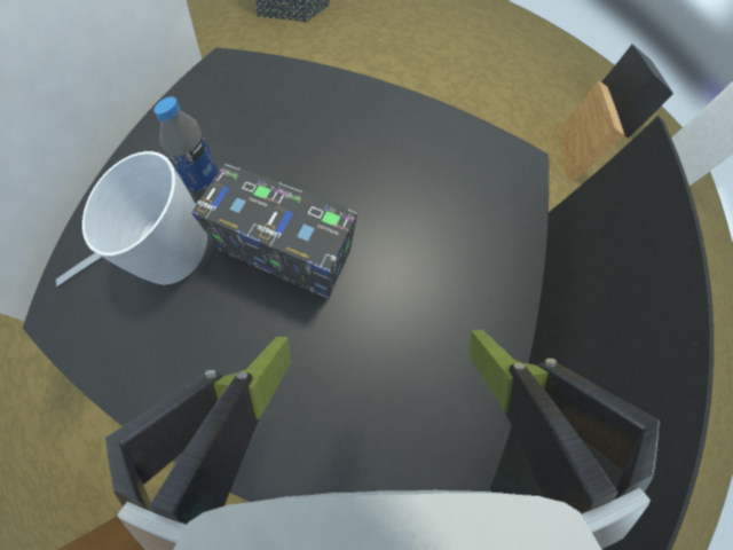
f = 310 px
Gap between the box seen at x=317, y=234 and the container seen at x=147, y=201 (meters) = 0.018
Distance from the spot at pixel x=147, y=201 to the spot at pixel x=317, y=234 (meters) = 0.284
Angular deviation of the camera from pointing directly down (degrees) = 19
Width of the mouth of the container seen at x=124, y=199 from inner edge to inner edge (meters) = 0.129
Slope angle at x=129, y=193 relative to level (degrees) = 88
